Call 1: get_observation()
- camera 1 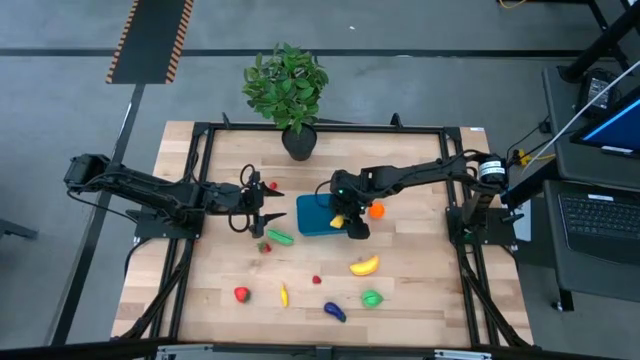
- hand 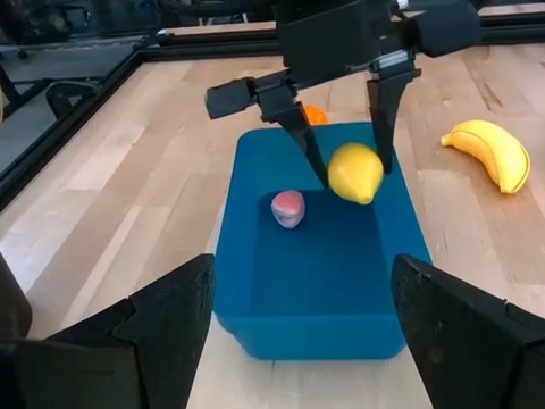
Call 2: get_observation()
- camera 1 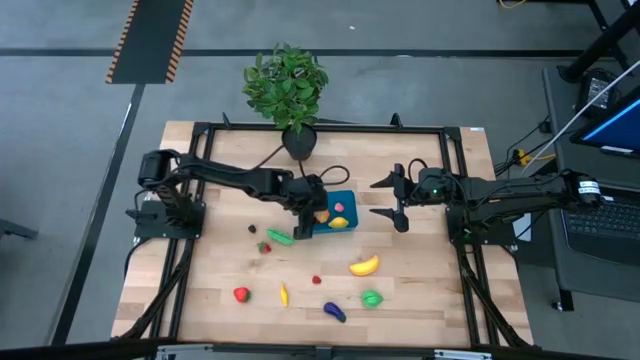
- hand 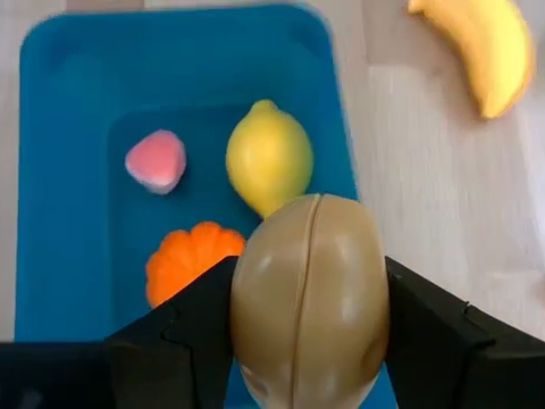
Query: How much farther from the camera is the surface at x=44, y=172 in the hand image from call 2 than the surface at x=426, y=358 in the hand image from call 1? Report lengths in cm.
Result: 5.5
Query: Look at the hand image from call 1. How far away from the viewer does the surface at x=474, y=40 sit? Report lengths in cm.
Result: 22.9
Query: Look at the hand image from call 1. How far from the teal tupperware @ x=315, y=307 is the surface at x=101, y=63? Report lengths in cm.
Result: 353.9
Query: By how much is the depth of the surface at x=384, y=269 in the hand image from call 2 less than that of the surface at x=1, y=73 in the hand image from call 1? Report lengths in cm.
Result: 239.7
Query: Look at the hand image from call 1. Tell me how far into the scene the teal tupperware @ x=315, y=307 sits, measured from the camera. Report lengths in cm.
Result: 26.3
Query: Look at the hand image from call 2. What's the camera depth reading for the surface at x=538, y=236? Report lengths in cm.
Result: 21.6
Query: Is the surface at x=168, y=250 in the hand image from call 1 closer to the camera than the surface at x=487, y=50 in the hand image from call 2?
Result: no
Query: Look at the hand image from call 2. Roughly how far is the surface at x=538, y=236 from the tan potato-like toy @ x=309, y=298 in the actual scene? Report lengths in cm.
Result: 20.7
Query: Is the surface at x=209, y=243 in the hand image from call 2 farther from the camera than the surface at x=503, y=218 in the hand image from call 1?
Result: no
